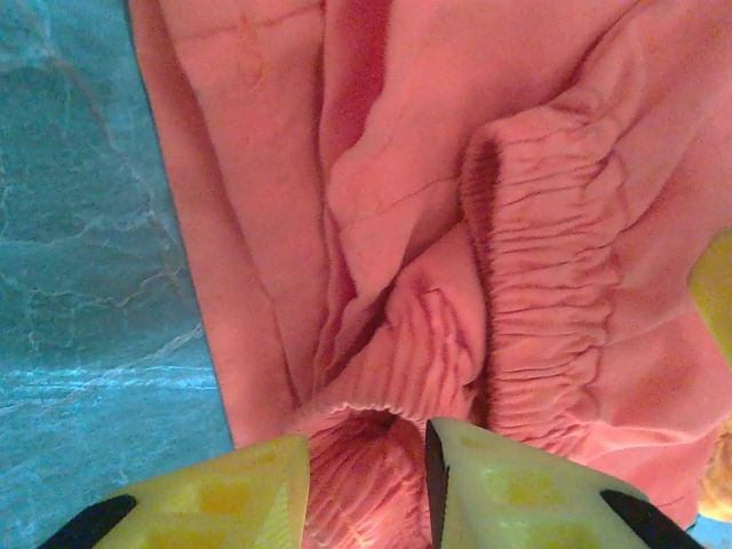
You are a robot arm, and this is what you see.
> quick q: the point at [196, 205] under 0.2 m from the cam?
Yes
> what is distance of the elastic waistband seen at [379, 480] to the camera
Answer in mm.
About 127 mm
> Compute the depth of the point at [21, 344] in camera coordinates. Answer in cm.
About 9.7 cm
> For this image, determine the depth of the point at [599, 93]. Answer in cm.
About 13.2 cm
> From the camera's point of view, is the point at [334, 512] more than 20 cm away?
No
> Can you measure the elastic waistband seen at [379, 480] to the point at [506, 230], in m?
About 0.080 m
